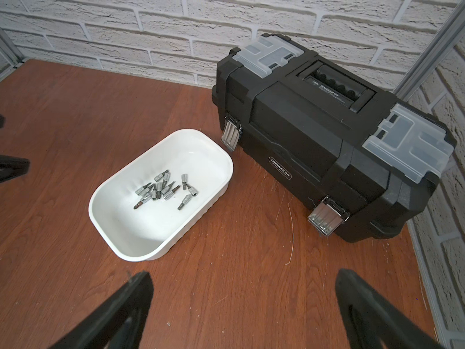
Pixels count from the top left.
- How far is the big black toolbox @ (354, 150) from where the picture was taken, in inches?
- approximately 10.8 in
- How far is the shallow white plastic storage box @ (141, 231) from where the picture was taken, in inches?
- approximately 14.7 in
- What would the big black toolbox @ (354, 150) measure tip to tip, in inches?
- approximately 14.8 in
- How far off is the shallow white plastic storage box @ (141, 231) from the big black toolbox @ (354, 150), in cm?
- approximately 38.8 cm
